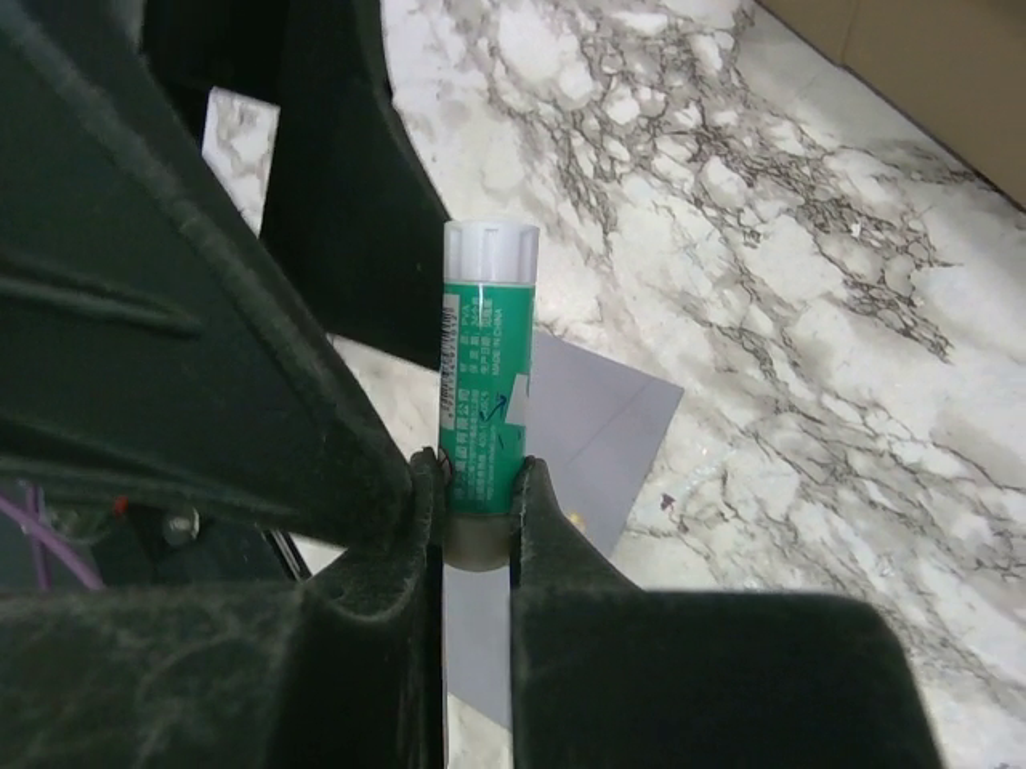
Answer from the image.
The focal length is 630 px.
Compute the real length of the glue stick. Reply in plain English.
2.8 inches, roughly.
Find the true width of the glue stick. Reply in plain English.
About 0.7 inches, judging by the image.
